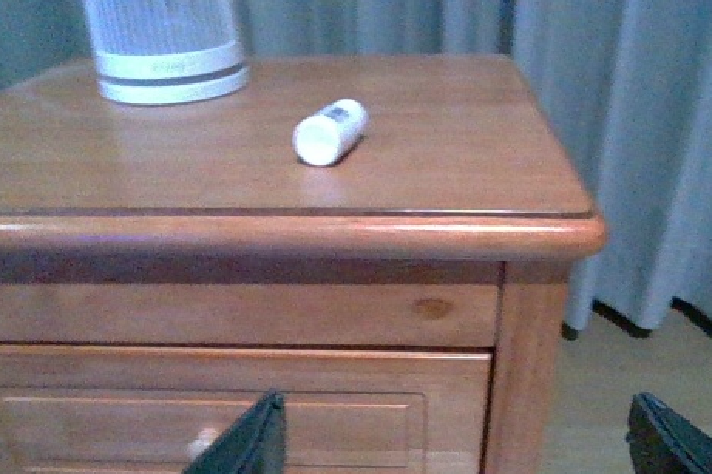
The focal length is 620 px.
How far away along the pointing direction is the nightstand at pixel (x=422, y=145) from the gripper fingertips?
32.8 centimeters
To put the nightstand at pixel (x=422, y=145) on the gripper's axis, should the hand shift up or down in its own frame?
down
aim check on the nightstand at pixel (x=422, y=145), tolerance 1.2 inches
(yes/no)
no
